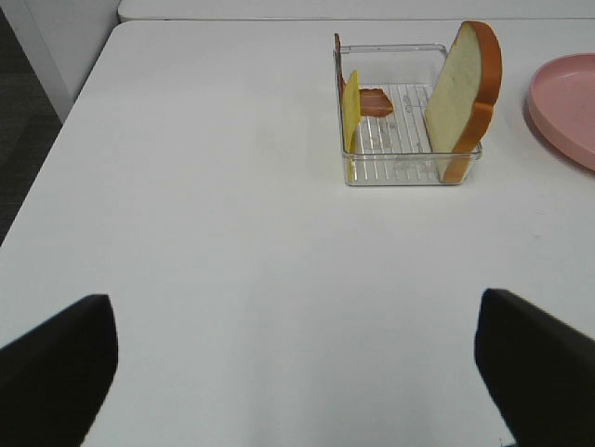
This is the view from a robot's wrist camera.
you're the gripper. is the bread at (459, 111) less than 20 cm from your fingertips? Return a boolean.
False
